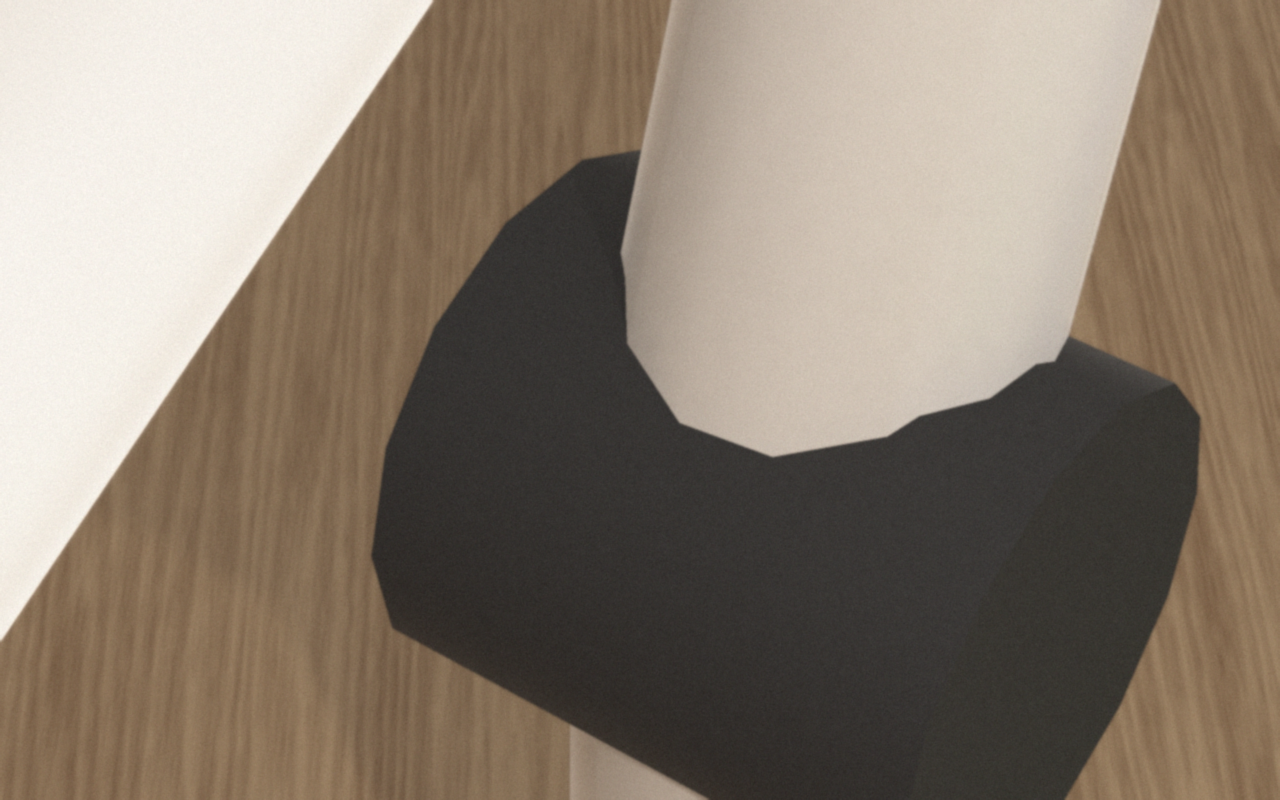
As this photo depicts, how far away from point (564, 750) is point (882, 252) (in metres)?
0.32

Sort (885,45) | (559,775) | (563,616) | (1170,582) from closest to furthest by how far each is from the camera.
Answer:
1. (885,45)
2. (563,616)
3. (1170,582)
4. (559,775)

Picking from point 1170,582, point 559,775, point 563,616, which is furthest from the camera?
point 559,775

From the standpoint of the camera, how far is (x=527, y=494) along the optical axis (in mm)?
586

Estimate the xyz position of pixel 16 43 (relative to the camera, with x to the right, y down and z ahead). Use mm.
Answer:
(-56, -32, 296)

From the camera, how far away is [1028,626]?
575mm

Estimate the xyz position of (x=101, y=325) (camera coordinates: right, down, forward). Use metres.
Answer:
(-0.050, -0.007, 0.308)

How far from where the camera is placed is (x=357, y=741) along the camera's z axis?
33.30 inches

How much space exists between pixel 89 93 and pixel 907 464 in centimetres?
28.1

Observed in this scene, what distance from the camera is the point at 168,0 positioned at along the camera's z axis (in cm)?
30.4

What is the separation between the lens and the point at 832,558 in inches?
22.05

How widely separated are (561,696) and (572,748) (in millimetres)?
52

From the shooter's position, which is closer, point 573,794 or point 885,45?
point 885,45

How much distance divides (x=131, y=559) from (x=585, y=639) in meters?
0.33

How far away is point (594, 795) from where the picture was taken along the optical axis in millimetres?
642

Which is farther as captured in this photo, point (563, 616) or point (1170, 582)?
point (1170, 582)

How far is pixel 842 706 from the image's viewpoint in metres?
0.56

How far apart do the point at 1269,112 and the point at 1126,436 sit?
0.50 m

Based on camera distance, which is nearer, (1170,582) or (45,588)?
(1170,582)

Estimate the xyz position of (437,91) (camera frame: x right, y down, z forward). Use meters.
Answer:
(-0.065, -0.098, 1.054)

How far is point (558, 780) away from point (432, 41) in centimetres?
32.2

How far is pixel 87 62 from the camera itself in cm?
30.0

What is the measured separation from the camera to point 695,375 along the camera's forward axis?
22.47 inches
